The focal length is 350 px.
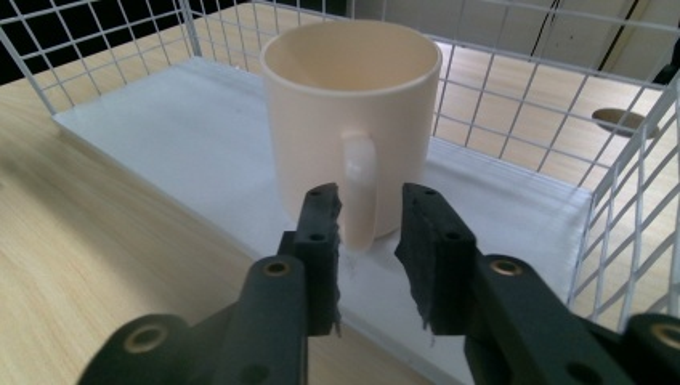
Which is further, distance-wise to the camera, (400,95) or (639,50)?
(639,50)

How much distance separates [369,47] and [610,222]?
155 mm

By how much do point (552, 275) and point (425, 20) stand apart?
1.977 meters

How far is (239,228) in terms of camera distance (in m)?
0.200

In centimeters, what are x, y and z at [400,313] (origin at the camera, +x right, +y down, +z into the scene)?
(2.8, 5.6, 16.1)

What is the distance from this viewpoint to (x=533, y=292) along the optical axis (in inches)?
2.47

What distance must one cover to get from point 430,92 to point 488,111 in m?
0.182

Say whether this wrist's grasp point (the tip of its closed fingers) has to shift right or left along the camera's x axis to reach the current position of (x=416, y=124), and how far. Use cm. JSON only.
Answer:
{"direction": "right", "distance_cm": 2.6}

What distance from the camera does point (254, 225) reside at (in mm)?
202

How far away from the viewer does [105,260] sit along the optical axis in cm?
20.5

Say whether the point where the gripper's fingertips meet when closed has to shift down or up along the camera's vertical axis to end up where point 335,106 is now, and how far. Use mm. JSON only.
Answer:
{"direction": "up", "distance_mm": 41}

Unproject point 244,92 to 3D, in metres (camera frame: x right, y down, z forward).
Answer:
(-0.088, -0.093, 0.323)

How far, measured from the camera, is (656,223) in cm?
21.7

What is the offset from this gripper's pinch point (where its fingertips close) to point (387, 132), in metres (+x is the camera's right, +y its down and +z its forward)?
(0.012, -0.032, 0.039)

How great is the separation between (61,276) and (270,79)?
16.8 cm

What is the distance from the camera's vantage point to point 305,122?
0.150m

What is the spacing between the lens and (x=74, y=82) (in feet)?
1.210

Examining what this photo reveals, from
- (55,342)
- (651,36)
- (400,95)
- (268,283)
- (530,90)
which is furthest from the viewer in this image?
(651,36)

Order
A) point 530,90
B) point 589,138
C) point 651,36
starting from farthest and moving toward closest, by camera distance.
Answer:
1. point 651,36
2. point 530,90
3. point 589,138

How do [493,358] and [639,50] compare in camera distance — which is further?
[639,50]

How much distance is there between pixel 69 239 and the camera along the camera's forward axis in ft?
0.712

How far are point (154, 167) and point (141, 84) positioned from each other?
0.487 feet

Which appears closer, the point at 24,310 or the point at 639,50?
the point at 24,310

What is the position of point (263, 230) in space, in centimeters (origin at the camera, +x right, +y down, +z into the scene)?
(-4.3, 2.2, 19.9)

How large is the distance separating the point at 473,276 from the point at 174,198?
199mm

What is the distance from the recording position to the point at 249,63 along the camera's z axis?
0.402 metres

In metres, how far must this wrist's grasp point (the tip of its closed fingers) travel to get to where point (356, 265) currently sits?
0.075
